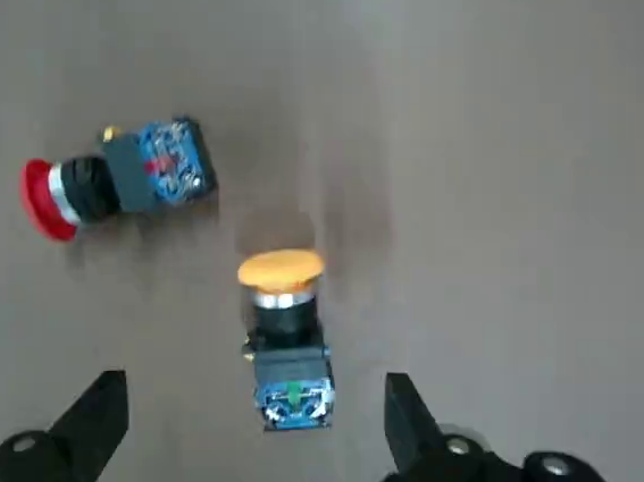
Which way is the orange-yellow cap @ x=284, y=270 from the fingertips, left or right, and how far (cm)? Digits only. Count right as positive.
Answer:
0.9
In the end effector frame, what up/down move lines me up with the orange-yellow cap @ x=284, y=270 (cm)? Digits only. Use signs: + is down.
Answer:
-3.3
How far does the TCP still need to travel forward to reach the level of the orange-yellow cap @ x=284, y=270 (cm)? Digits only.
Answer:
3.2
